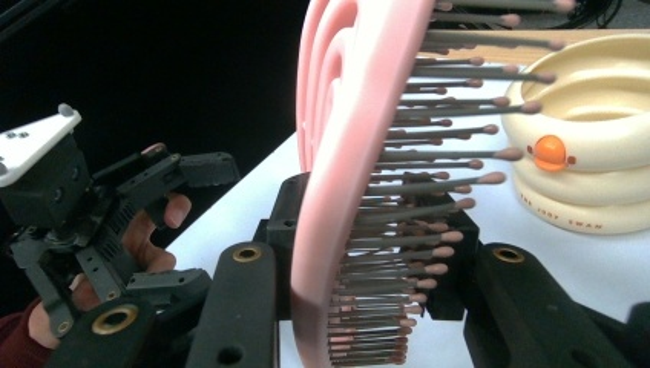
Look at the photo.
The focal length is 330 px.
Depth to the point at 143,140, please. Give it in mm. 1001 mm
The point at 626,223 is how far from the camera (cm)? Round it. 21 cm
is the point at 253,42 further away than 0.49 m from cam yes
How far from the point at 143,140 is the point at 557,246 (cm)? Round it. 106 cm
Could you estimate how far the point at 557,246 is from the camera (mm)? 235 mm
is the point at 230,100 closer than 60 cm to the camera no
